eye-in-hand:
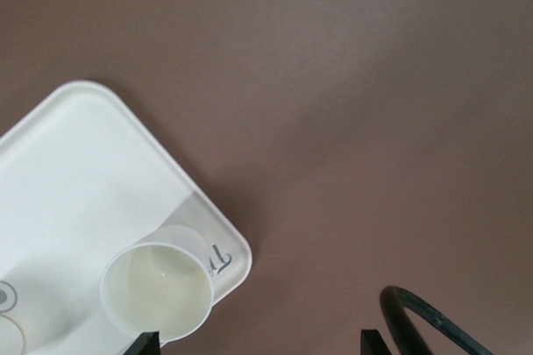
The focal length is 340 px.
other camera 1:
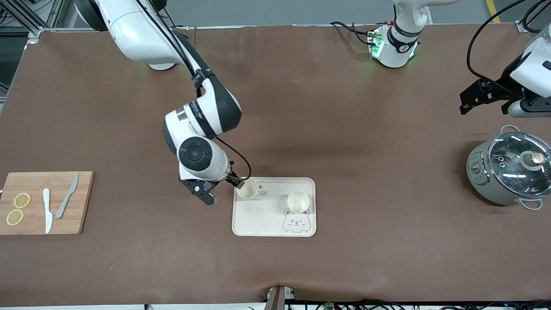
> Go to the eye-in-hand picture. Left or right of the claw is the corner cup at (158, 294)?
Left.
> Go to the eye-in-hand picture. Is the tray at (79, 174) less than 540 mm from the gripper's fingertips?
Yes.
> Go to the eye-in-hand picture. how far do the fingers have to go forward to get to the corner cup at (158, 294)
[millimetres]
118 mm.
